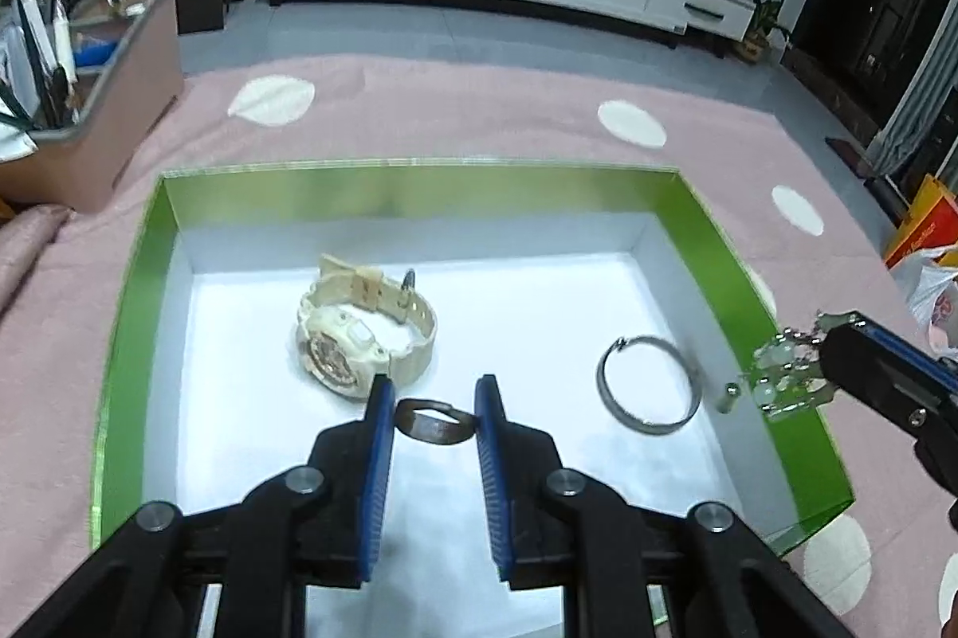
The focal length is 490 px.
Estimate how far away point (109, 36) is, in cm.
27.5
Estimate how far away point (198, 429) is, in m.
0.195
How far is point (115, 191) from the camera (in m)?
0.282
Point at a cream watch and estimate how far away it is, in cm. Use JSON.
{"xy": [341, 350], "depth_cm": 19.3}
